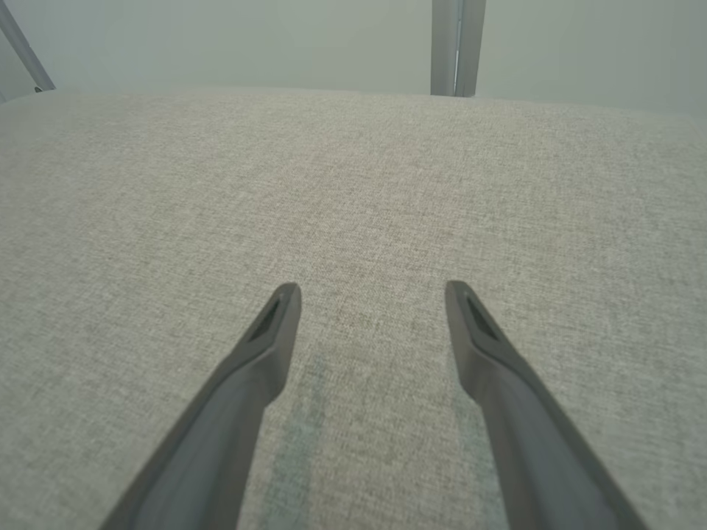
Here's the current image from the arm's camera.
depth from camera for pixel (20, 508)
1: 0.103 meters 2: 0.053 meters
Answer: 1
Is pixel (15, 113) further back in the scene than the grey fabric table at pixel (359, 221)?
1: No 2: Yes
Answer: 2
Along the viewing direction, how far away is pixel (455, 255)?
1: 0.219 meters 2: 0.100 meters 3: 0.068 meters 4: 0.148 meters
Answer: 4
